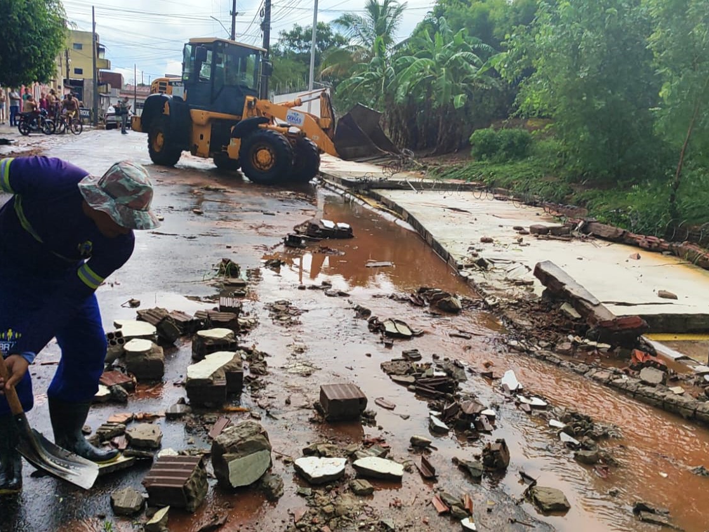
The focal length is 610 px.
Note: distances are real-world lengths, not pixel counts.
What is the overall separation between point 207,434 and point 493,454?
1535 mm

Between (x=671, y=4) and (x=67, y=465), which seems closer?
(x=67, y=465)

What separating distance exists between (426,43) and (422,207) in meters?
14.3

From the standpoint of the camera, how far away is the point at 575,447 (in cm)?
348

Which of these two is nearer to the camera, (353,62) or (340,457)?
(340,457)

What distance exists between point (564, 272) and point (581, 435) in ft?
9.89

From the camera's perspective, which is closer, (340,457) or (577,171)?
(340,457)

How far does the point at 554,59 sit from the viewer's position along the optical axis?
12.7 metres

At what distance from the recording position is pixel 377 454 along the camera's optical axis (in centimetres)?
320

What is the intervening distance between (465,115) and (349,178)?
368 inches

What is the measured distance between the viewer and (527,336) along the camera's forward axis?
5323 mm

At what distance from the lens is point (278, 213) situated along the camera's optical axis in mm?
10883

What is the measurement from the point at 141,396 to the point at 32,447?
3.59 ft

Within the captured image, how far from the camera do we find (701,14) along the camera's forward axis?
8.50 m

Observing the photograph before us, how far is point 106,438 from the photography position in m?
3.17

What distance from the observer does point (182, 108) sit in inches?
616

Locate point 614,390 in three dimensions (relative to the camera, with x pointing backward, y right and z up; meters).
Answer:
(-4.37, 1.88, -0.90)

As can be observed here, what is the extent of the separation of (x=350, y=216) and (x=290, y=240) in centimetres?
317

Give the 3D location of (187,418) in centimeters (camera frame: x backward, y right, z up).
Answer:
(-348, -96, -87)

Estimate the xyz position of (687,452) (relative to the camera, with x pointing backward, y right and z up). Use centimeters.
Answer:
(-357, 196, -110)

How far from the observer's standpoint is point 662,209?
9.94 meters

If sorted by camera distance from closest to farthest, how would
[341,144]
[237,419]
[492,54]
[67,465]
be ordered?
[67,465] < [237,419] < [341,144] < [492,54]

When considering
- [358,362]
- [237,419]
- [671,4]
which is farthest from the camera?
[671,4]
